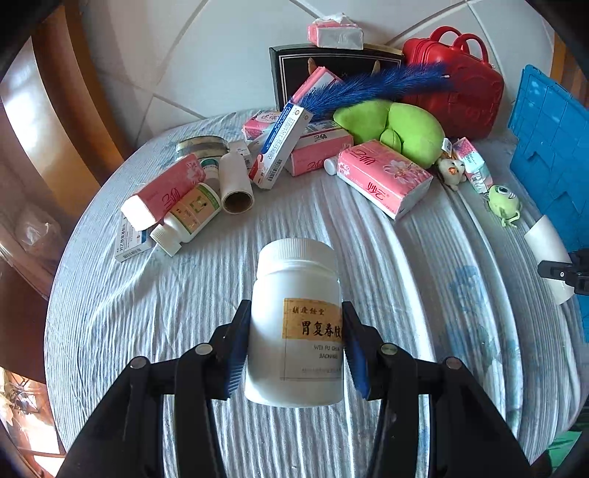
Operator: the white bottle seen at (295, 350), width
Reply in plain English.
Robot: I'd say 40 mm.
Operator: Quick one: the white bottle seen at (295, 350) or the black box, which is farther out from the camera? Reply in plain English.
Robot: It would be the black box.
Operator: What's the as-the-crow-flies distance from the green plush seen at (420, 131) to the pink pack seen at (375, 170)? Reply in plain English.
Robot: Estimated: 133 mm.
